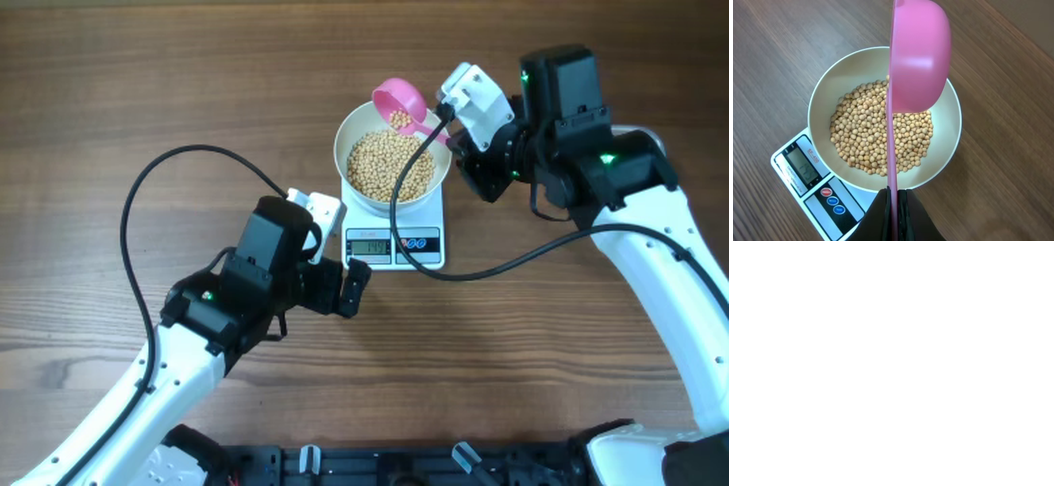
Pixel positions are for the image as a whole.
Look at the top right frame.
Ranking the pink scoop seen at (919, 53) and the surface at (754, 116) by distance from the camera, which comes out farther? My answer is the surface at (754, 116).
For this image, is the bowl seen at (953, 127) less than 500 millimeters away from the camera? Yes
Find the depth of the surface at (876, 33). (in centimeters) 38.8 centimeters, roughly.
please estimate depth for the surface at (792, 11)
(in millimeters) 391 millimeters.
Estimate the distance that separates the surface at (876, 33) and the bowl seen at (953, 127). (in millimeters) Looks like 237 millimeters.
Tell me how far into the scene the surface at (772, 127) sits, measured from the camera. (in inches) Somewhere near 12.9 inches.
